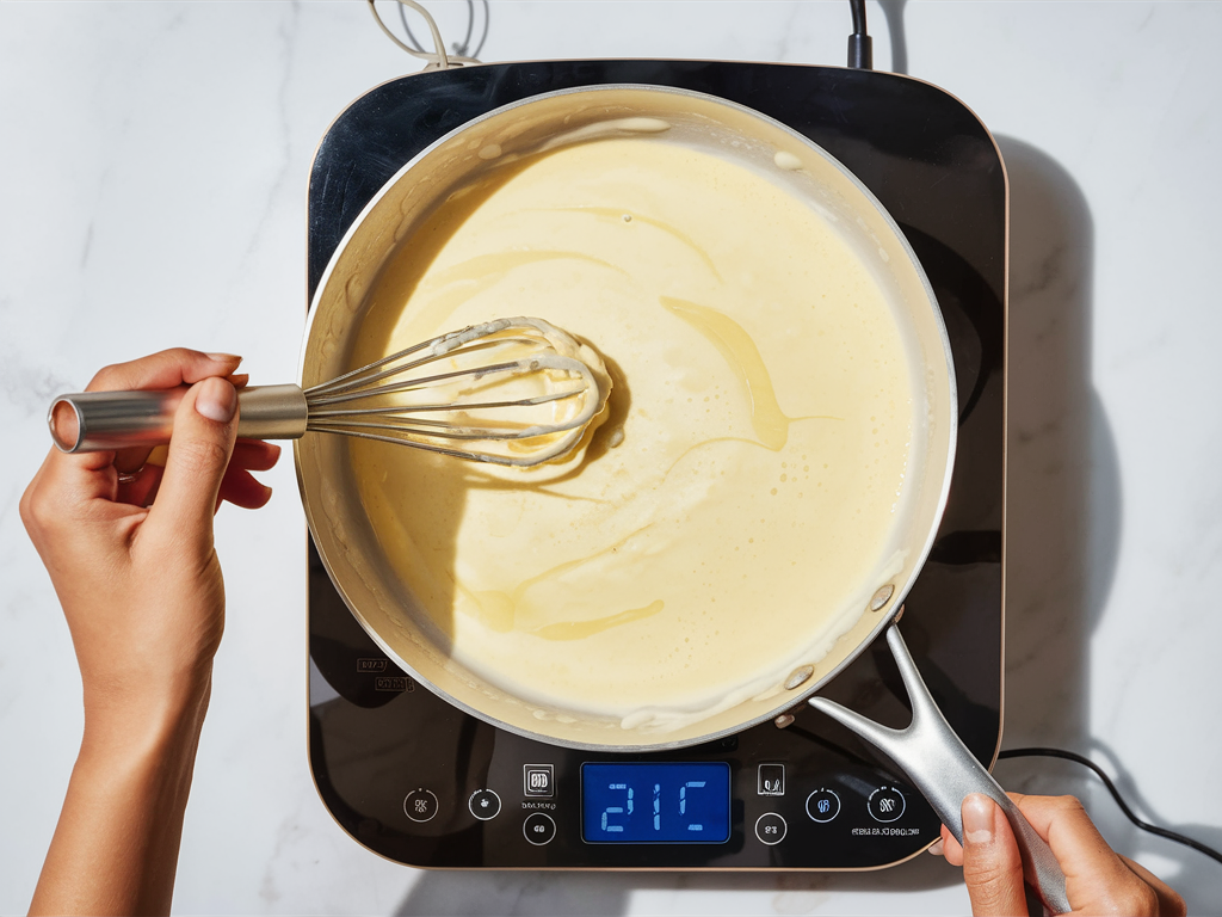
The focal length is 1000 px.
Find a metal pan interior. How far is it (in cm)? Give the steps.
Location: (442, 189)
Edges: (334, 579), (876, 203)
Size in the image = √((876 - 334)² + (579 - 203)²) = 660 px
Actual size ≈ 28.8 cm
Distance = focal length · actual size / size in the image = 1000 · 28.8 / 660 = 43.6 cm
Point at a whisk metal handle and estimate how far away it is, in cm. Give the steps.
Location: (159, 412)
Edges: (47, 422), (306, 410)
Size in the image = √((306 - 47)² + (422 - 410)²) = 259 px
Actual size ≈ 9.0 cm
Distance = focal length · actual size / size in the image = 1000 · 9.0 / 259 = 34.7 cm
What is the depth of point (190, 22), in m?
0.499
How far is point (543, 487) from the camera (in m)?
0.455
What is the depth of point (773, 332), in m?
0.448
